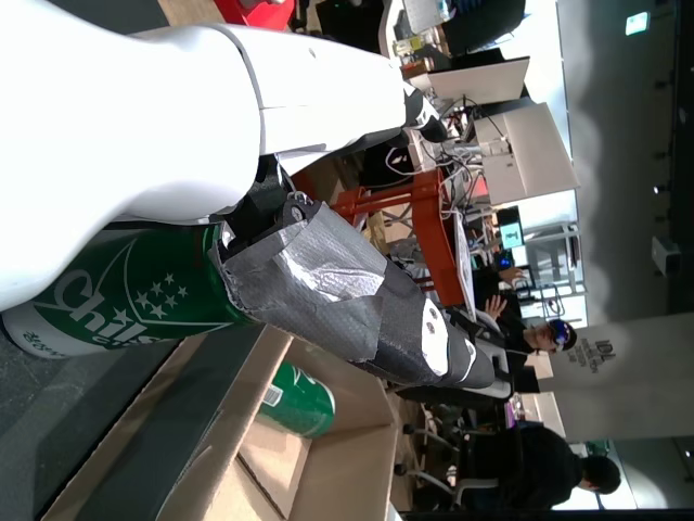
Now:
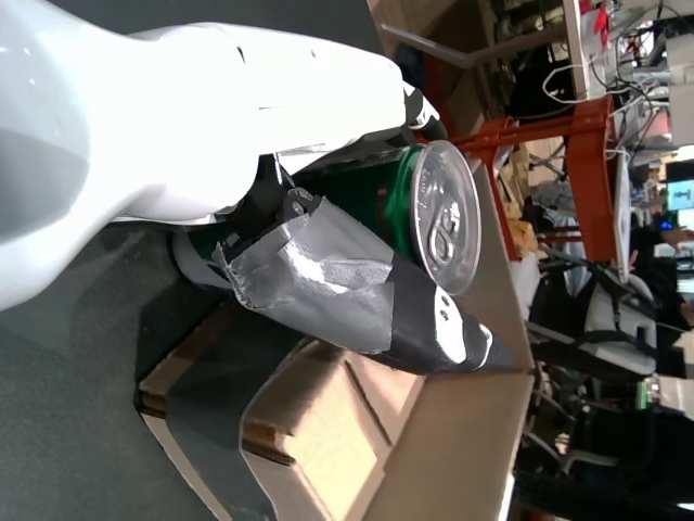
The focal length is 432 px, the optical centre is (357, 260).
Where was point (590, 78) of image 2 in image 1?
[422, 153]
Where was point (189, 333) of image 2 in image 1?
[84, 459]
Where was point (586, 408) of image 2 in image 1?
[467, 437]
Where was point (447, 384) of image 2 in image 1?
[328, 450]
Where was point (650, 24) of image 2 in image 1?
[461, 108]
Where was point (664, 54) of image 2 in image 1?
[474, 132]
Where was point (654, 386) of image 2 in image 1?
[517, 405]
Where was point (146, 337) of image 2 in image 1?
[43, 473]
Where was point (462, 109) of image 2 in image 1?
[321, 177]
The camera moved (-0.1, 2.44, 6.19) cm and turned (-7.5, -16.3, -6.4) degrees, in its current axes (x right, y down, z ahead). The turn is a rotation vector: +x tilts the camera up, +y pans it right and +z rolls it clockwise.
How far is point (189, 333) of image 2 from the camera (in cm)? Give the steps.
In image 1: (84, 459)
Lens distortion: small
With the camera's turn undone = (84, 459) rotated by (7.5, 16.3, 6.4) degrees = (227, 354)
Shift in x = 227 − 189 = 38 px
Pixels from centre = 227 − 357 = -130 px
Depth = (focal length × move right − pixels from centre × move ahead) ÷ shift = (432 × (-0.1) − (-130) × 6.19) ÷ 38 = (-43.2 − (-804.7)) ÷ 38 = 761.5 ÷ 38 = 20.0 cm
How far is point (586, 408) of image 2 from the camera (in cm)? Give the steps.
In image 1: (467, 437)
Lens distortion: small
With the camera's turn undone = (467, 437) rotated by (7.5, 16.3, 6.4) degrees = (583, 409)
Shift in x = 583 − 586 = -3 px, too small to triangulate
Depth by eye ≈ 272.0 cm
